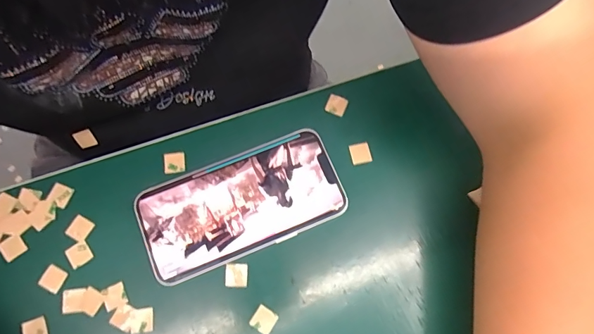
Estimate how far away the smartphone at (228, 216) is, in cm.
30.3
